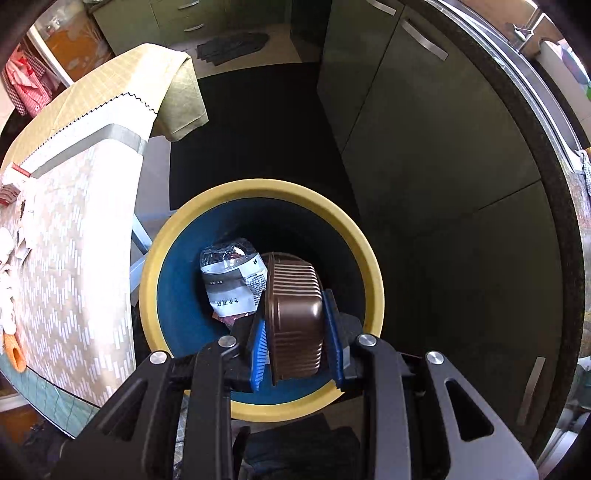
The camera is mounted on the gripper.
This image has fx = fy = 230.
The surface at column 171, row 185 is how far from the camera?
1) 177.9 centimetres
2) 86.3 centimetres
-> 2
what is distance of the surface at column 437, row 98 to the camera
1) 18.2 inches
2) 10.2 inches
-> 2
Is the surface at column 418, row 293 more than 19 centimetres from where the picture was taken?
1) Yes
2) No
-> 1
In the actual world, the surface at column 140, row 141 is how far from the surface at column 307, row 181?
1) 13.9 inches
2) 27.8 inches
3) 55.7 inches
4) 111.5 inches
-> 2
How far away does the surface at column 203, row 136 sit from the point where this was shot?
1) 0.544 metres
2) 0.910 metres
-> 2
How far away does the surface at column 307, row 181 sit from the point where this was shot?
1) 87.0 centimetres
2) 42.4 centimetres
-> 1
